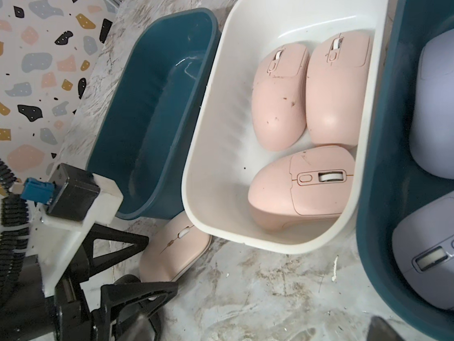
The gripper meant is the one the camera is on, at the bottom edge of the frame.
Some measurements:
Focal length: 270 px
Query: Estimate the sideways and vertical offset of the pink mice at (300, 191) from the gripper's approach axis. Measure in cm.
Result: right: 3.1 and down: 2.1
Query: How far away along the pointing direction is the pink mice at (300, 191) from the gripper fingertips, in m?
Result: 0.132
